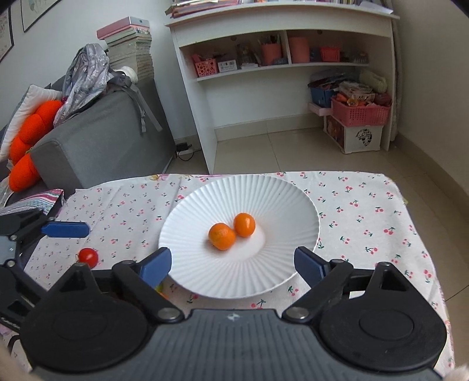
Is the width of the smooth orange fruit at (222,236) above 1 cm? Write 1 for yes and 0 for no.
1
Depth of the white plate from the viewer? A rough figure will do.
26 cm.
How far off is the smooth orange fruit at (222,236) from whoever took this picture? A rough figure will do.
28 cm.
how far away is the red tomato from the camera in this shot
A rough figure will do.
30 cm.
